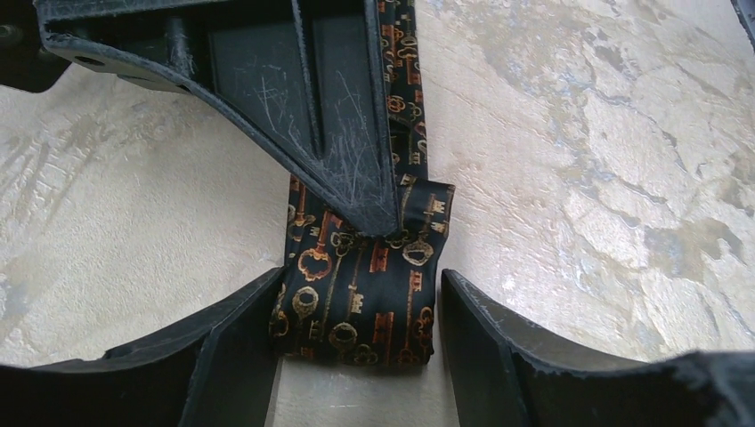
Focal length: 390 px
Prompt: Is the fingertip distance to the cloth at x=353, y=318 shorter than 4.2 centimetres? Yes or no?
Response: Yes

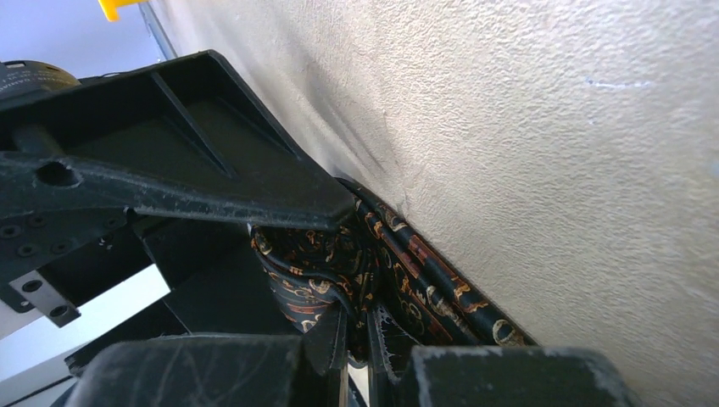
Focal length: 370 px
Prompt: Is the fingertip distance to the cloth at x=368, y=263 shorter than 5 centimetres? Yes or no?
Response: Yes

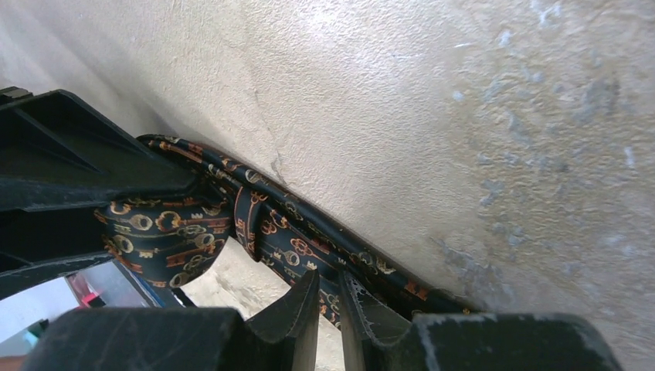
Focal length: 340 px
Prompt: Is the fingertip distance to the cloth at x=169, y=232 shorter than 5 centimetres? Yes or no?
Response: No

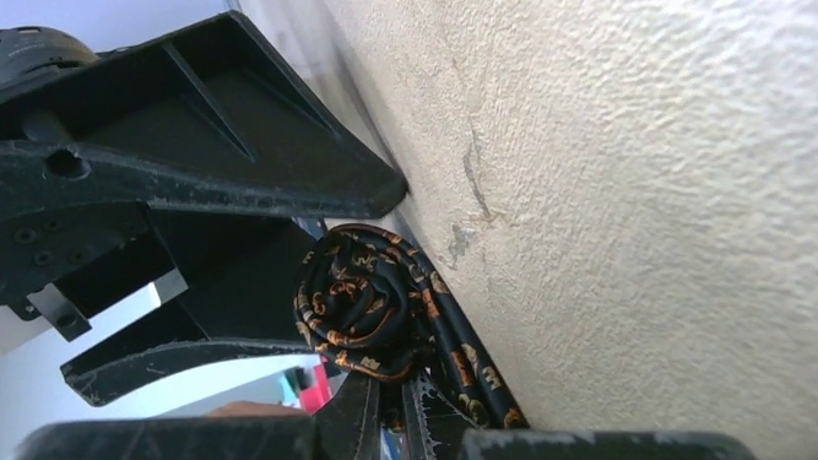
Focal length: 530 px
Prompt: Is the fingertip distance to the cloth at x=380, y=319 shorter than 4 centimetres? Yes or no?
Response: Yes

